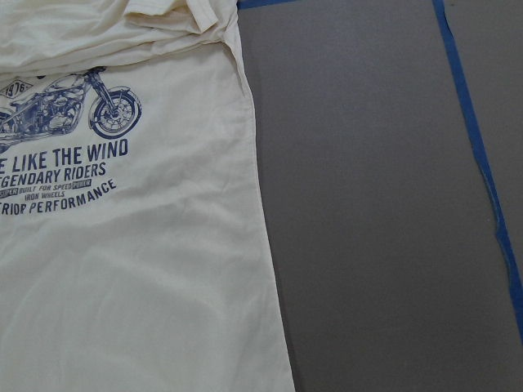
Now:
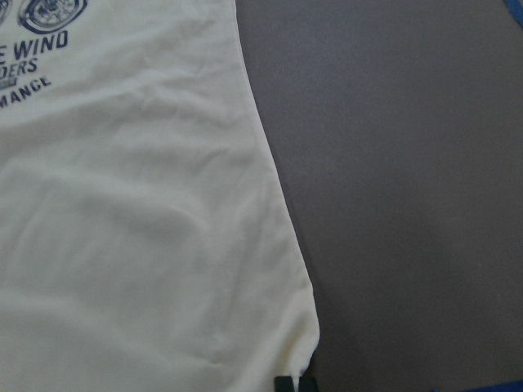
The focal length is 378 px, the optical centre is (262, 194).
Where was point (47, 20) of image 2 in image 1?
[111, 126]
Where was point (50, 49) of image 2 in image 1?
[114, 155]
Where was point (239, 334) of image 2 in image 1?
out of view
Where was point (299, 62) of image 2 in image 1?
[299, 186]
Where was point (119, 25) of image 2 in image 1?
[166, 138]
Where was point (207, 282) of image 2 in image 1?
[221, 357]
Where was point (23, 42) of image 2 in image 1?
[94, 145]
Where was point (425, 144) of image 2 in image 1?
[382, 268]
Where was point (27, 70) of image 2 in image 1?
[98, 173]
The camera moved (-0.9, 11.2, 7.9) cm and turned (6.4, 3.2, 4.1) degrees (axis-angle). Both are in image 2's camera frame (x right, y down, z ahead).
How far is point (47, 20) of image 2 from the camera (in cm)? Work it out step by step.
In image 1: (111, 126)
Lens distortion: small
Corrected for the turn = (111, 126) rotated by (-6.4, -3.2, -4.1) degrees = (85, 180)
Shift in y = 180 - 20 = 160 px
Pixels from centre = 180 - 194 = -14 px
Depth = (focal length * move down - pixels from centre * move ahead) / shift = (378 * 11.2 - (-14) * 7.9) / 160 = (4233.6 - (-110.6)) / 160 = 4344.2 / 160 = 27.2 cm
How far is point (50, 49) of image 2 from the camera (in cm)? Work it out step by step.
In image 1: (114, 155)
Lens distortion: small
Corrected for the turn = (114, 155) rotated by (-6.4, -3.2, -4.1) degrees = (89, 209)
Shift in y = 209 - 49 = 160 px
Pixels from centre = 209 - 194 = 15 px
Depth = (focal length * move down - pixels from centre * move ahead) / shift = (378 * 11.2 - 15 * 7.9) / 160 = (4233.6 - 118.5) / 160 = 4115.1 / 160 = 25.7 cm
